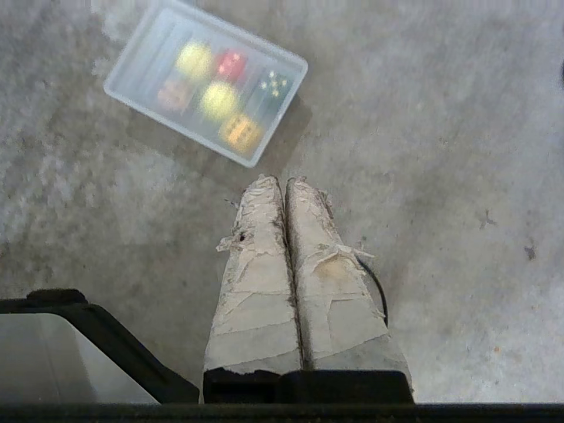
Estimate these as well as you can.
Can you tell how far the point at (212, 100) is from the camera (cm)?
56.4 cm.

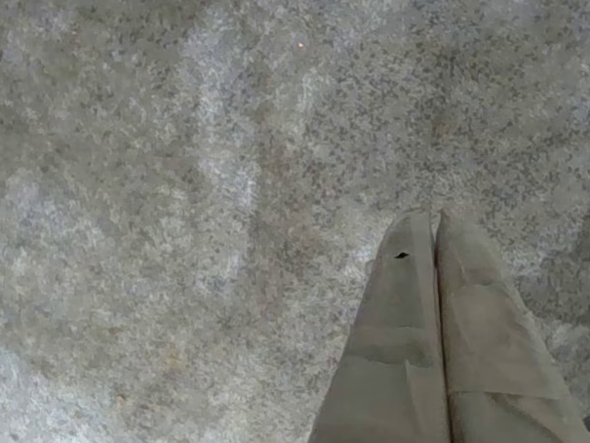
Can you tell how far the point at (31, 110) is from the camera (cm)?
45.7 cm.

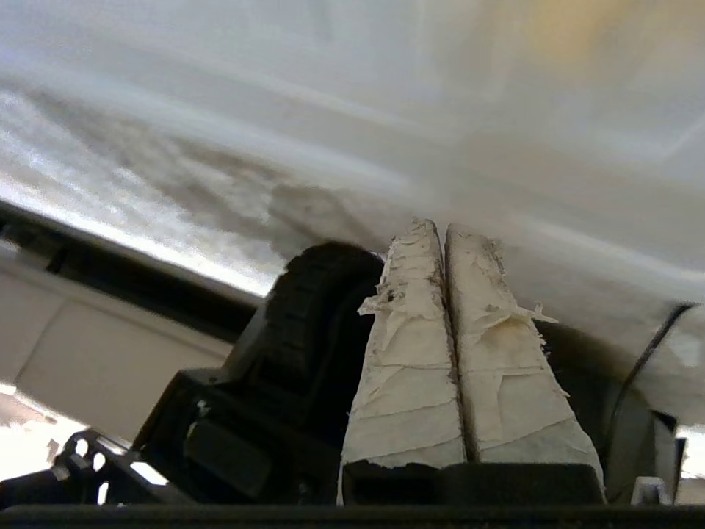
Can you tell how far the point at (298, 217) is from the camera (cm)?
41.7 cm.

